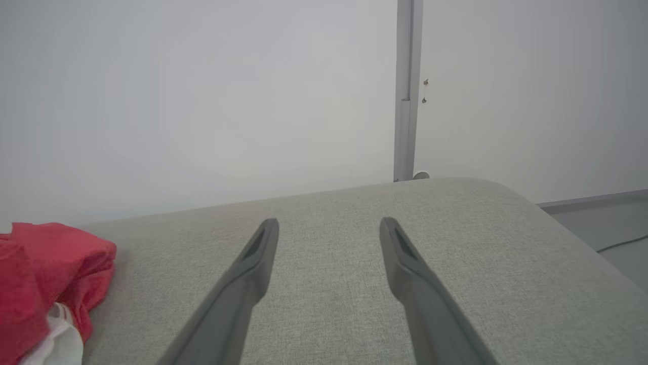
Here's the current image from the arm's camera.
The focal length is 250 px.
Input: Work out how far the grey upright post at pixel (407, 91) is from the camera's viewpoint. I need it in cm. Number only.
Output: 55.3
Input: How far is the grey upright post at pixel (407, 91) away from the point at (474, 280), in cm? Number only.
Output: 43.0
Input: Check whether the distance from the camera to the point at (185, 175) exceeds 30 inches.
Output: no
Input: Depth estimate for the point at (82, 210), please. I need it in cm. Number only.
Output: 56.7
